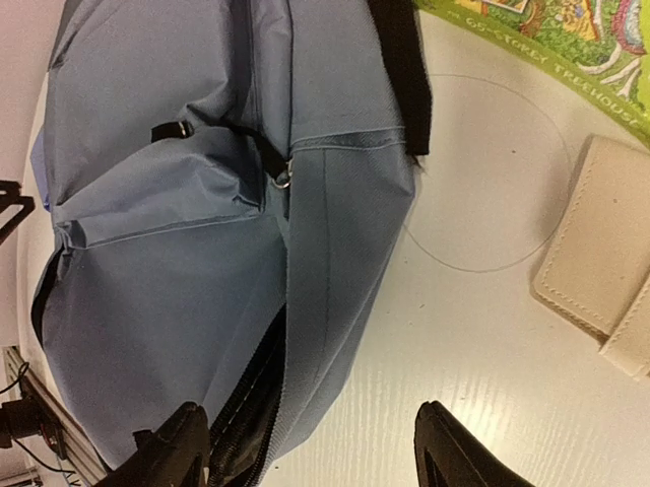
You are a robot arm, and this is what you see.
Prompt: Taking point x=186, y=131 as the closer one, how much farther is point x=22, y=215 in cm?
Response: 12.3 cm.

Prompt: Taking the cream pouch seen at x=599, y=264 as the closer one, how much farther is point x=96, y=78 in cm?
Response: 12.9 cm.

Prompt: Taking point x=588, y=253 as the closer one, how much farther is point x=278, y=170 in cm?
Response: 4.5 cm.

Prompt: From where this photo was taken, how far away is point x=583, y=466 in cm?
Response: 11.2 cm.

